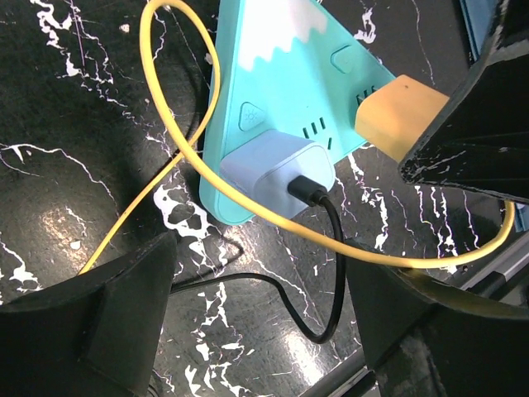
Q: Suppose the teal triangular socket block at [298, 76] is moved to where the yellow plug now sits. Which way does it go in the image, left or right?
A: right
Q: To guide a person at the camera from the teal triangular socket block at [298, 76] to the yellow plug, do I say go left or right?
A: right
